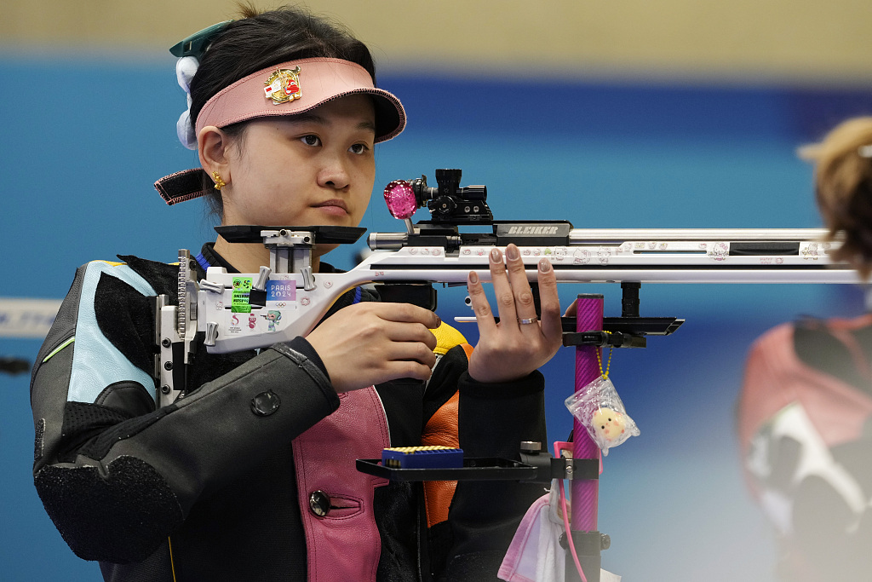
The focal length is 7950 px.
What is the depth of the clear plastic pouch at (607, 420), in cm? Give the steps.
Edge pixels: (584, 386), (622, 444)
Real size ~ 7.1 cm
Apparent size = sqrt((622 - 584)**2 + (444 - 386)**2) = 69 px
Distance = focal length * real size / apparent size = 7950 * 7.1 / 69 = 818.0 cm
